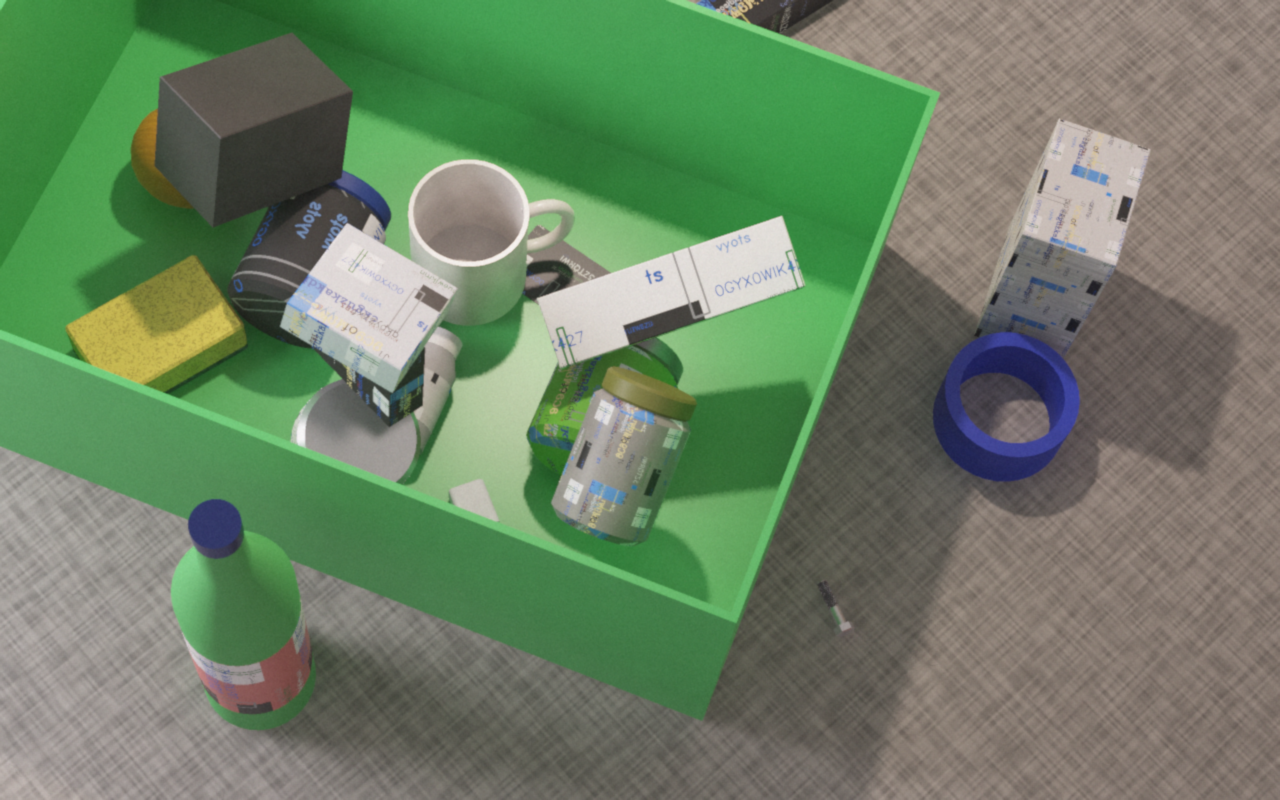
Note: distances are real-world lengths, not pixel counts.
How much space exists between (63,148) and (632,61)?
1.423ft

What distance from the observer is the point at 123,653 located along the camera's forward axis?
5.125ft

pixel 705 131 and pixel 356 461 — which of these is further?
pixel 705 131

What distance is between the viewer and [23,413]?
152.7 cm

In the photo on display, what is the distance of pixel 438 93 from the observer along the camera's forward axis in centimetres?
175.0

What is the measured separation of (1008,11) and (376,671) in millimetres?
730

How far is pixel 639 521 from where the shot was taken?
4.923 feet

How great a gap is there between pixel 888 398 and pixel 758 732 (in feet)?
0.89

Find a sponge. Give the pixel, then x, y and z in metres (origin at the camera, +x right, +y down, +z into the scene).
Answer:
(162, 329), at (-0.337, -0.050, 1.615)

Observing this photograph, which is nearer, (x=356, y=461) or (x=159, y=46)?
(x=356, y=461)

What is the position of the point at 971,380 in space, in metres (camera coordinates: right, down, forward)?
(0.245, -0.014, 1.687)

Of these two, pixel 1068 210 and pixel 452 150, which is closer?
pixel 1068 210

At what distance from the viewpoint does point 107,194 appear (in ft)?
5.57

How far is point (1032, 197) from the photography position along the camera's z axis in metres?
1.58

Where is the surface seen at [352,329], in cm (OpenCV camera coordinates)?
(-18.2, -4.5, 144.9)

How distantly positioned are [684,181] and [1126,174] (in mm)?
341

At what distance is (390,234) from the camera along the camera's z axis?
169.9 cm

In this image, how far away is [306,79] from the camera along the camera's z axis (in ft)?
5.11
